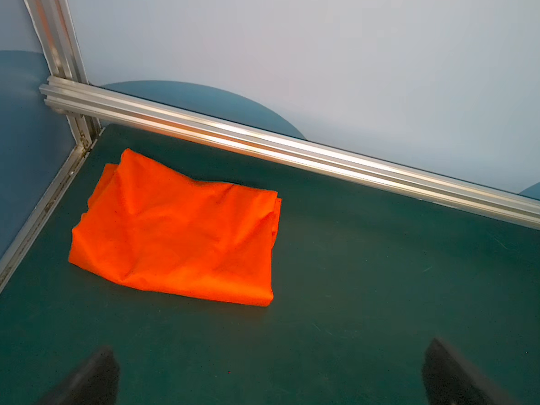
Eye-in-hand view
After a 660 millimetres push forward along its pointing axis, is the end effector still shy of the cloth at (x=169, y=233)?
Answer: No
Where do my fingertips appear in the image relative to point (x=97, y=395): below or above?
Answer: Above
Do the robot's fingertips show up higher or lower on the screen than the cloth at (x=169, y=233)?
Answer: Lower
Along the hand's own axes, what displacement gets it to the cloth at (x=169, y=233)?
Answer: 0.128 metres to the left, 0.169 metres down, 0.271 metres forward
